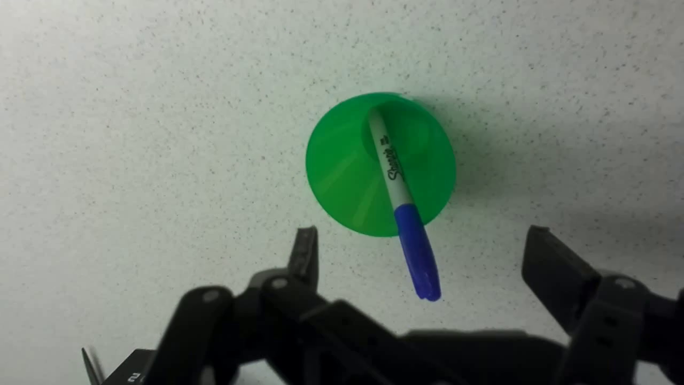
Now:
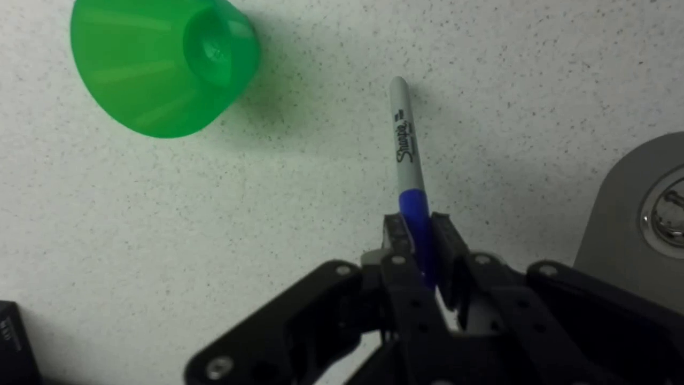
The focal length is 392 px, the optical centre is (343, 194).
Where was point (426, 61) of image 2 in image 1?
[601, 105]
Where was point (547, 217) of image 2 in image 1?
out of view
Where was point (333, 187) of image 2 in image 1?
[505, 235]
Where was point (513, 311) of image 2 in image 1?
on the gripper
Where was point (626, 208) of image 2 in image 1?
out of view
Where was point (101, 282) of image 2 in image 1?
hidden
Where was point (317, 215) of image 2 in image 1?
[489, 263]
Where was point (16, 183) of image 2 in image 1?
[211, 257]
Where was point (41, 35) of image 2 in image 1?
[229, 136]
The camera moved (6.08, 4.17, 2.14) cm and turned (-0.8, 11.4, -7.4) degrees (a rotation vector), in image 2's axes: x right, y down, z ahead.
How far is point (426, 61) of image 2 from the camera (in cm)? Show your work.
Match in image 1: (601, 105)
Lens distortion: small
Without the rotation = (601, 105) rotated by (0.8, -11.4, 7.4) degrees = (510, 135)
Parallax in x = 510 - 426 = 84 px
Pixels from centre = 510 - 343 = 167 px
Depth = (focal length * move right - pixels from centre * move ahead) / parallax = (392 * 6.08 - 167 * 2.14) / 84 = (2383.36 - 357.38) / 84 = 2025.98 / 84 = 24.1 cm
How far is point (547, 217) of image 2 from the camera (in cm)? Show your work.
Match in image 1: out of view, so can't triangulate
Estimated depth ≈ 26.6 cm
